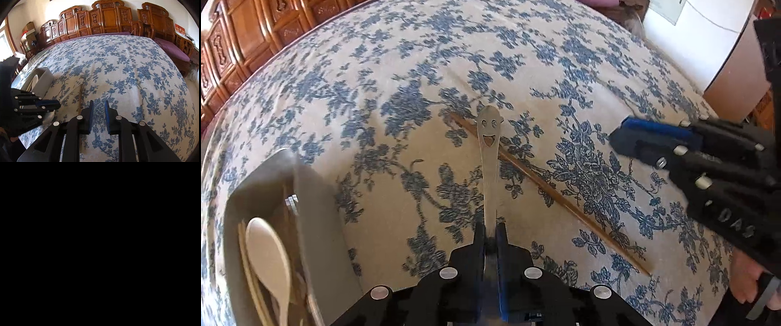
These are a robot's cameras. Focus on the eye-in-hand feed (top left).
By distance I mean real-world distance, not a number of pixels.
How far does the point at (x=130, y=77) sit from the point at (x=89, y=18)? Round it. 130 cm
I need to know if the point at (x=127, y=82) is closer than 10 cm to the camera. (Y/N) N
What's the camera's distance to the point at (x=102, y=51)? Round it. 34 cm
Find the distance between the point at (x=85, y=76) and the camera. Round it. 24 cm
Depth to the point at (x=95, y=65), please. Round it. 27 cm
